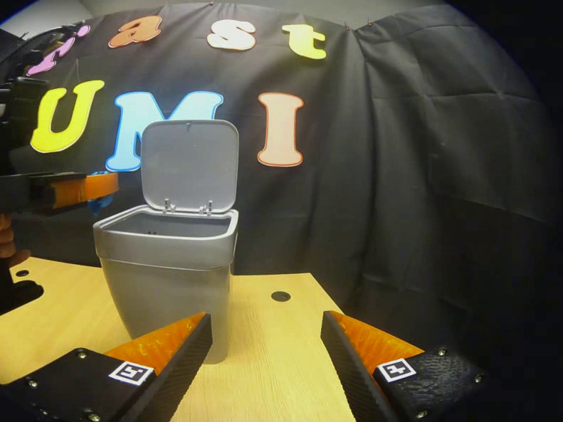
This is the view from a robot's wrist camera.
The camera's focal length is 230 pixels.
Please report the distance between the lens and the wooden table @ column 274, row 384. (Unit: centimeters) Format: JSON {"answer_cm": 27.1}
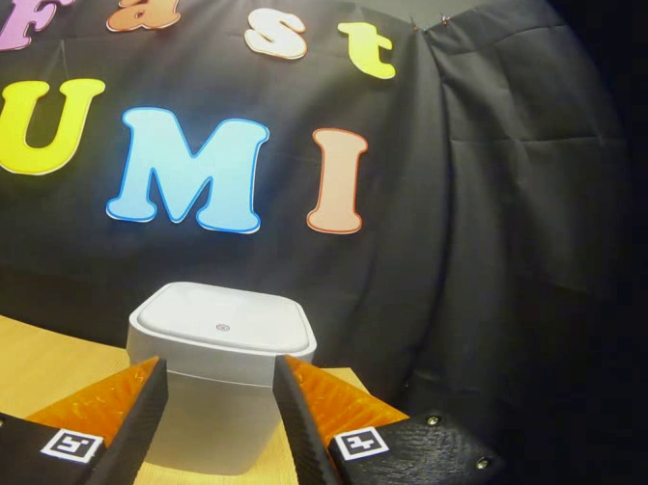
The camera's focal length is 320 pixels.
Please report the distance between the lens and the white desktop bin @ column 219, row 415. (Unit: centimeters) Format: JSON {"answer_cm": 26.4}
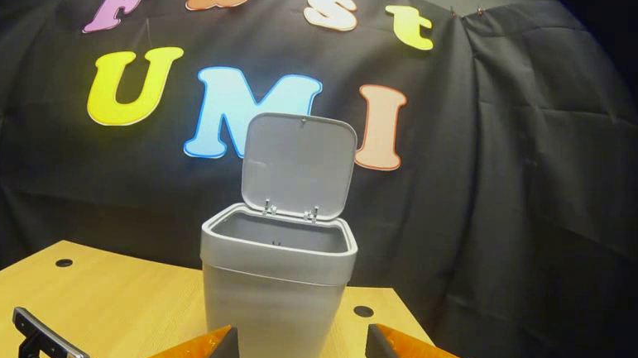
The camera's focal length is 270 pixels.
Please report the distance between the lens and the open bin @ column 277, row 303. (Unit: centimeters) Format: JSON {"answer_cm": 28.7}
